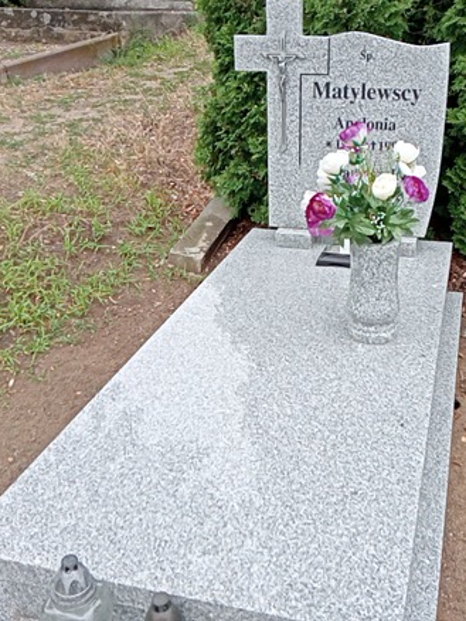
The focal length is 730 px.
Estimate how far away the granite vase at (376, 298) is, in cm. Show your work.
Edges: (375, 244), (375, 344)
Actual size ~ 28.4 cm
Size in pixels = 344 - 244 = 100 px
Distance from the camera = focal length * actual size / size in pixels = 730 * 28.4 / 100 = 207.3 cm
